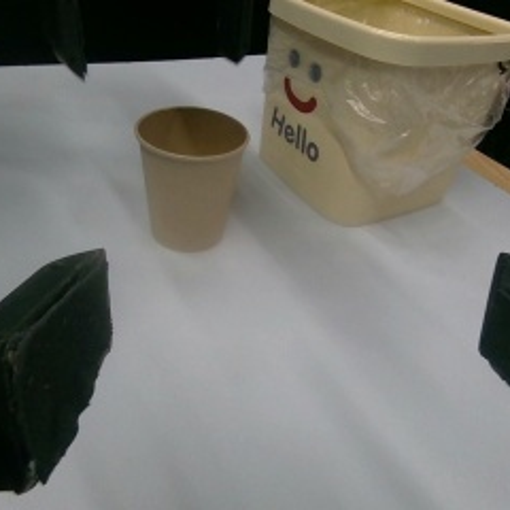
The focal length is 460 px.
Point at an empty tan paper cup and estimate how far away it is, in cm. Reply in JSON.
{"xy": [192, 177], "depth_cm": 28.4}
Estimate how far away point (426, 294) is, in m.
0.327
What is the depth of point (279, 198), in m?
0.399
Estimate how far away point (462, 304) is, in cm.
32.2
